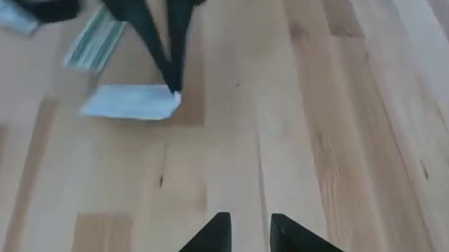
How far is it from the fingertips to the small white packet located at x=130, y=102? About 189 mm.
